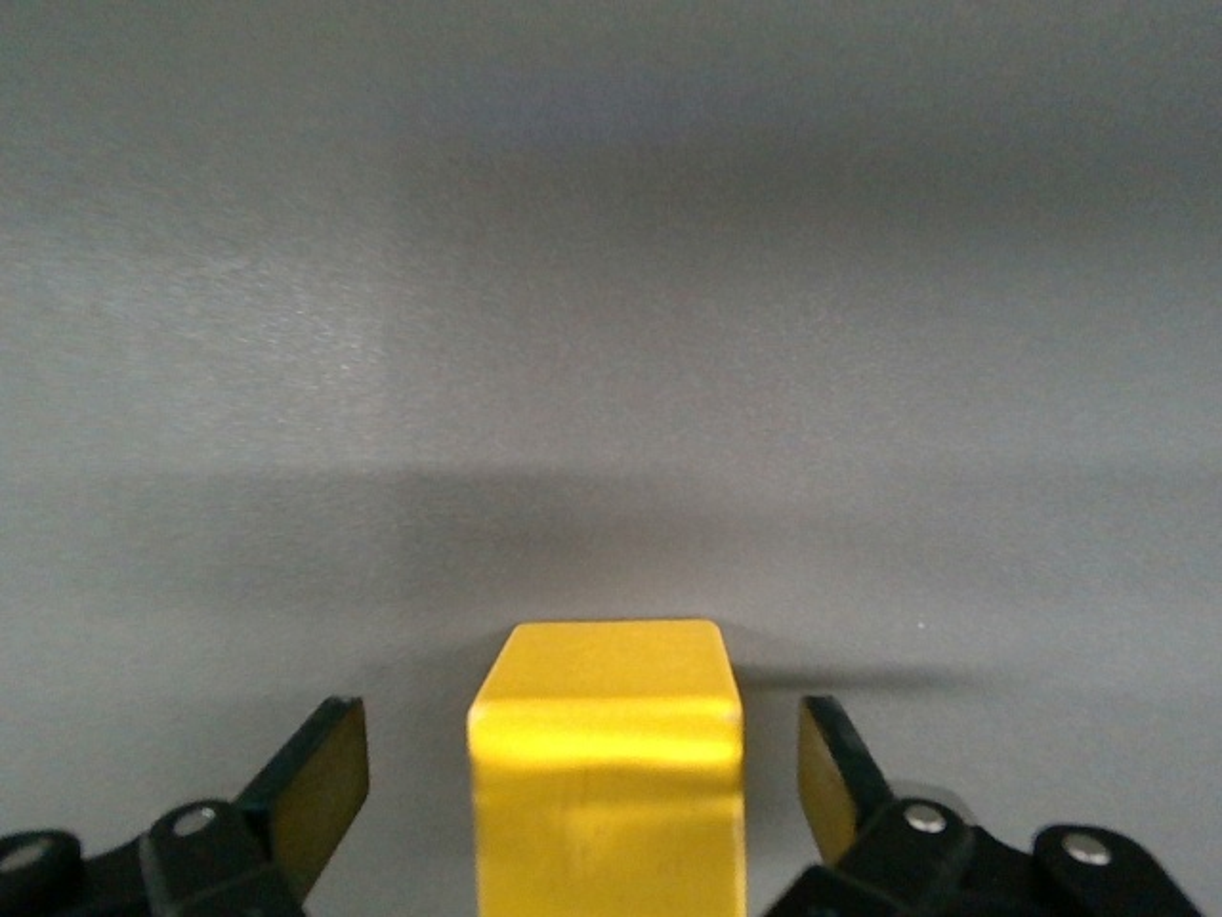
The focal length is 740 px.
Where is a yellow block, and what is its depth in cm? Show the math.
Pixel: (604, 725)
Endpoints: (472, 771), (742, 767)
Apparent size = √((742 - 472)² + (771 - 767)²) = 270 px
Physical size ≈ 4.5 cm
Distance = focal length × physical size / apparent size = 740 × 4.5 / 270 = 12.3 cm
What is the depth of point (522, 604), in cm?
17.3
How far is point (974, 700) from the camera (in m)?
0.17
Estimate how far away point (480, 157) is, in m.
0.17
